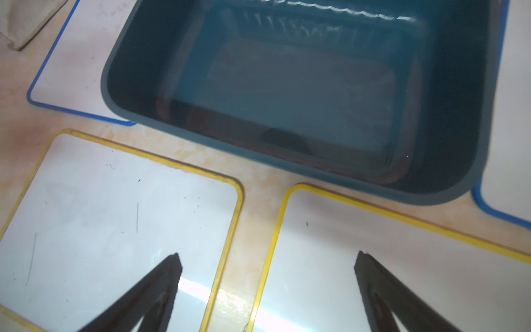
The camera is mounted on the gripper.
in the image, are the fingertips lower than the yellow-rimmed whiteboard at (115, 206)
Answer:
yes
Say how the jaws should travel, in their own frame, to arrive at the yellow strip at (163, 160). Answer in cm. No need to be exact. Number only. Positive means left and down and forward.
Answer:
14, 2, 16
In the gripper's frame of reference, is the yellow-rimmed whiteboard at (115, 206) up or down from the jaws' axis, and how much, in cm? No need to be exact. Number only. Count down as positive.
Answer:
7
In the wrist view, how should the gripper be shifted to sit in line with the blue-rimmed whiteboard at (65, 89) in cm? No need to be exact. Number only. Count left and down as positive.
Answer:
32, -5
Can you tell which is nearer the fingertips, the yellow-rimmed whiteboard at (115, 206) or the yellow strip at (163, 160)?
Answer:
yellow strip
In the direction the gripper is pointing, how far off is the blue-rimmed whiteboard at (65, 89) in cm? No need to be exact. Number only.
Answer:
25
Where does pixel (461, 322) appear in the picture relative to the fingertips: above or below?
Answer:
below
